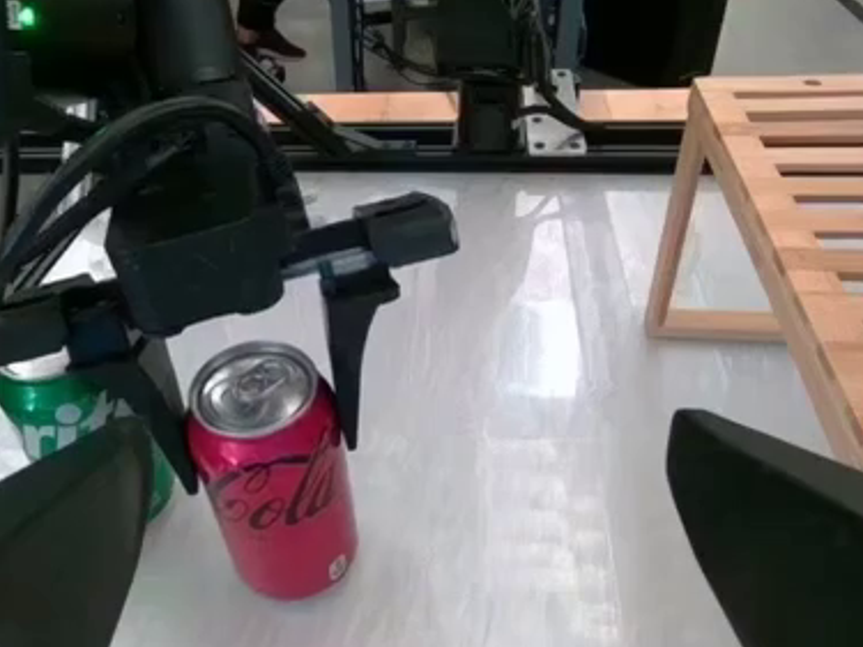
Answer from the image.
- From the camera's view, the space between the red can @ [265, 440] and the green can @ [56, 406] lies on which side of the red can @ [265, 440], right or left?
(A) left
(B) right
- A
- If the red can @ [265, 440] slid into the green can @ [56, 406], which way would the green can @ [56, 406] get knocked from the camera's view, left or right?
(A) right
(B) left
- B
